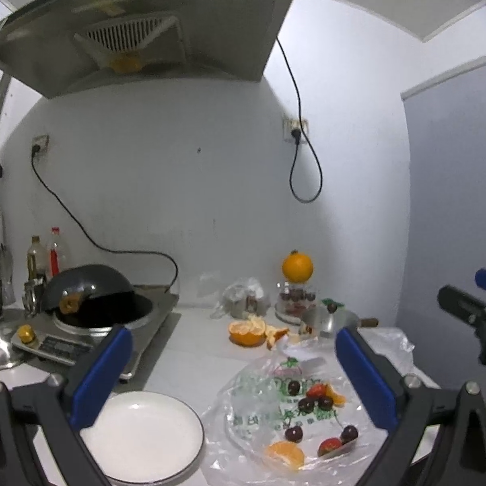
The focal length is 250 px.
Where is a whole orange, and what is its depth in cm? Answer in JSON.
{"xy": [297, 267], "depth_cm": 69.6}
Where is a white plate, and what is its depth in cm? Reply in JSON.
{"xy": [145, 438], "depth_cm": 27.6}
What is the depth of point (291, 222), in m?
0.825
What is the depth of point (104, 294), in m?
0.557
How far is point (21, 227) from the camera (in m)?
0.739
